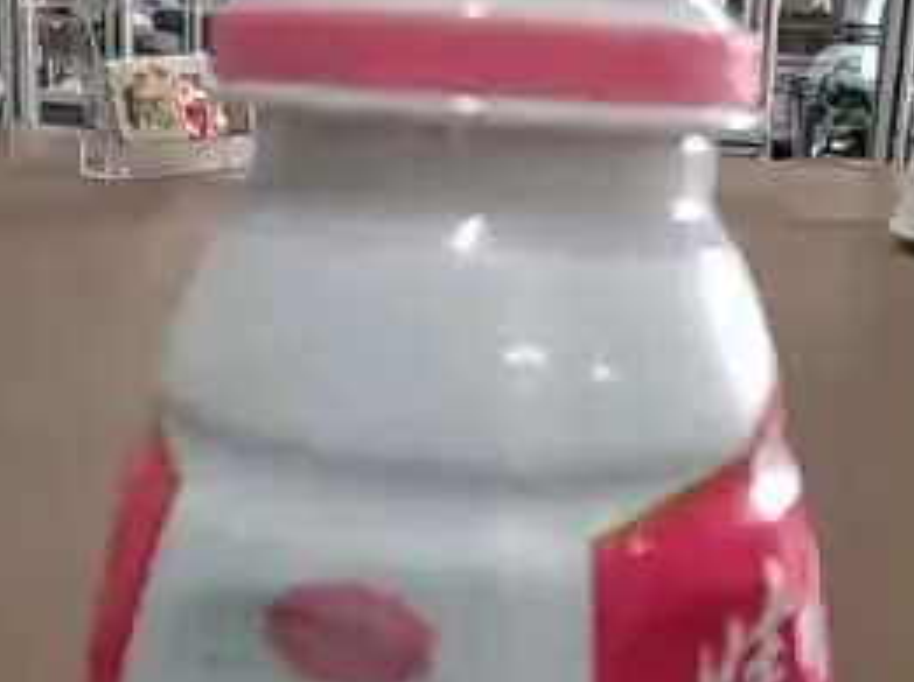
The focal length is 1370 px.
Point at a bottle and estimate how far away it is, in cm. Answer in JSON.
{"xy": [453, 641], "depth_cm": 8.3}
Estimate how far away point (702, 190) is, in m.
0.099
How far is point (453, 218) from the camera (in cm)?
8.9
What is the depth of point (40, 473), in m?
0.557
